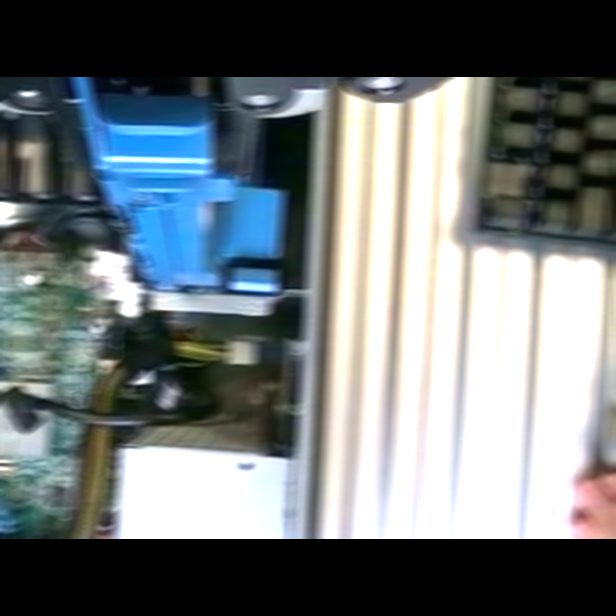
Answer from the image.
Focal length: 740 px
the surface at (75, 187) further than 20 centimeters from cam yes
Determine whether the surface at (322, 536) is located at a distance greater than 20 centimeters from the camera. yes
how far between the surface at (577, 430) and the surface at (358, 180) around 19.3 centimeters
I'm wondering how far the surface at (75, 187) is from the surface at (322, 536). around 24.2 centimeters
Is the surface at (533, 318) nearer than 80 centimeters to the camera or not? yes
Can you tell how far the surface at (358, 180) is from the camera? around 44.1 centimeters
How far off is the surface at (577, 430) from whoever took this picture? around 44.2 centimeters
